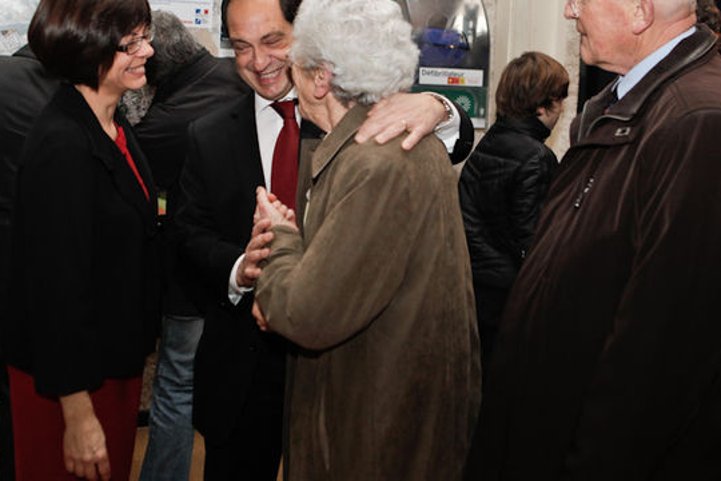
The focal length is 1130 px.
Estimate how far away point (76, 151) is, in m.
2.300
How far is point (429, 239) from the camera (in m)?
2.167
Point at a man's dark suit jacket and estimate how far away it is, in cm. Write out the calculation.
Pixel: (215, 258)
Opposite edges: (218, 111), (226, 440)
Span in the image = √((226 - 218)² + (440 - 111)²) = 329 px
Actual span ≈ 76.0 cm
Distance = focal length × actual span / span in the image = 1130 × 76.0 / 329 = 261.0 cm
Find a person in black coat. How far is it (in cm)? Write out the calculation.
Pixel: (510, 182)
Opposite edges: (481, 361), (537, 54)
Span in the image = √((537 - 481)² + (361 - 54)²) = 312 px
Actual span ≈ 101.6 cm
Distance = focal length × actual span / span in the image = 1130 × 101.6 / 312 = 368.0 cm
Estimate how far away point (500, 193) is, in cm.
363.6
